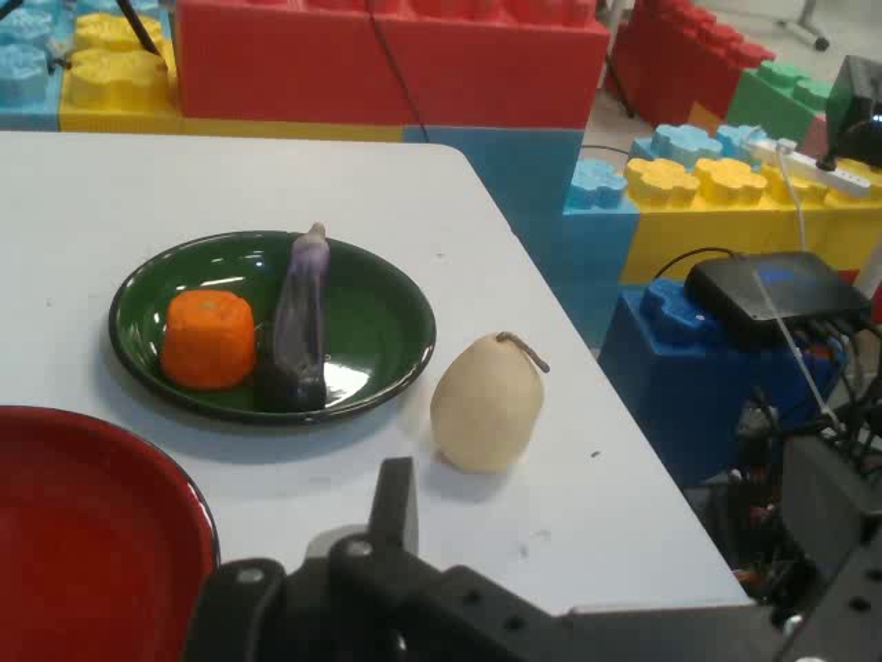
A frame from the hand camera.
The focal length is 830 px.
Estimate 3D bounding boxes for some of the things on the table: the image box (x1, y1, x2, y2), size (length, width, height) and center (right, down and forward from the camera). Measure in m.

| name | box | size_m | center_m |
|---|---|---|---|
| beige pear | [430, 332, 548, 473] | [0.066, 0.043, 0.089] | [0.029, 0.054, 0.525] |

